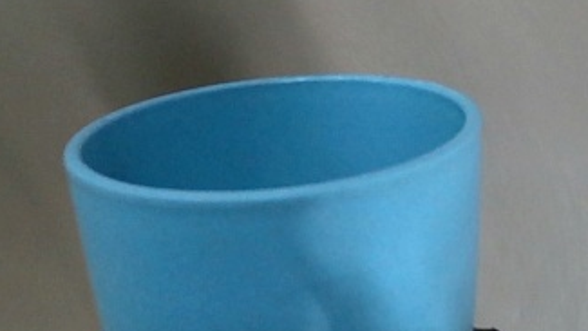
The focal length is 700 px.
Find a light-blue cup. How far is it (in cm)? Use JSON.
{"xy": [279, 228], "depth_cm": 10.4}
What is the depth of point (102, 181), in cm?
11.5
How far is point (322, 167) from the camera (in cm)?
17.5
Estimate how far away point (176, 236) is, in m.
0.106
